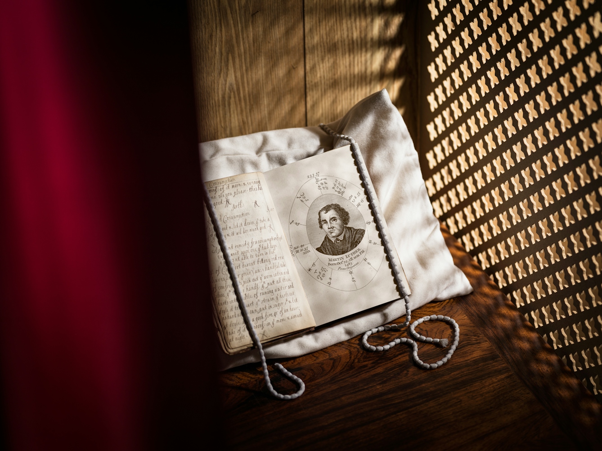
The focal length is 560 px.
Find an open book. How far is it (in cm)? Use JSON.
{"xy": [296, 250], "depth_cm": 71.1}
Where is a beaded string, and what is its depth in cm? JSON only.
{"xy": [397, 279], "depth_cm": 72.7}
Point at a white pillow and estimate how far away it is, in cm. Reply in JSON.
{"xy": [392, 198], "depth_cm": 78.4}
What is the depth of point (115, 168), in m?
0.375
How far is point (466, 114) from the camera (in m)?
0.818
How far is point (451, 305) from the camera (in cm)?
77.6
